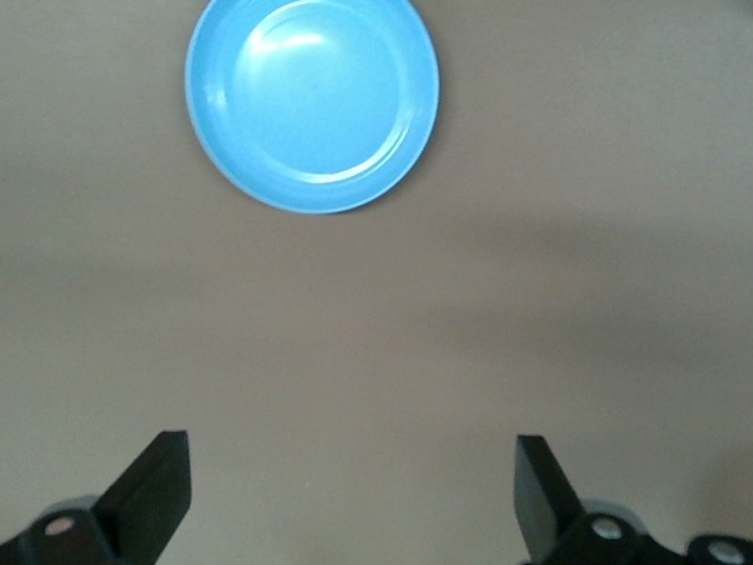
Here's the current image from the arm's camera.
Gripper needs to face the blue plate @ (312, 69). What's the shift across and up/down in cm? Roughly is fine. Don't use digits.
Five centimetres left, then seventeen centimetres up
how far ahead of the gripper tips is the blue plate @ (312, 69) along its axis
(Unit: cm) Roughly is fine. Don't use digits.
Thirty-one centimetres
